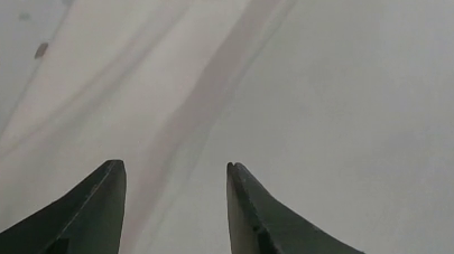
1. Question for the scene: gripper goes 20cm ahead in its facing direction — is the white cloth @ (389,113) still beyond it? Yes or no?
No.
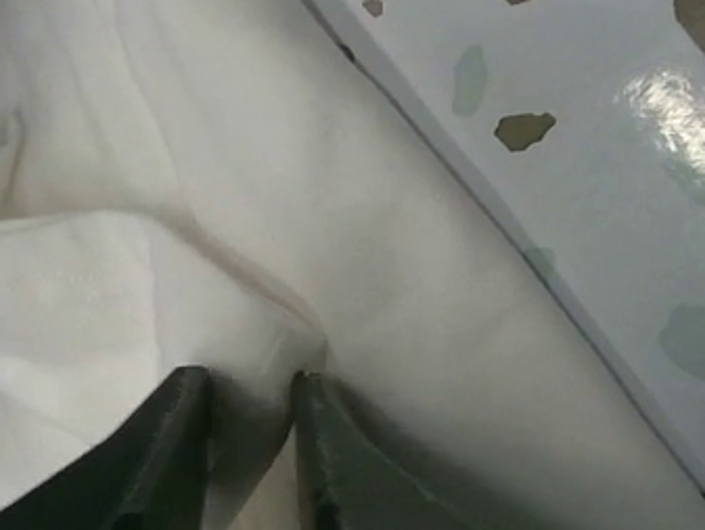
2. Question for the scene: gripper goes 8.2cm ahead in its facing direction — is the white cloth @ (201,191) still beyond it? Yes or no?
No.
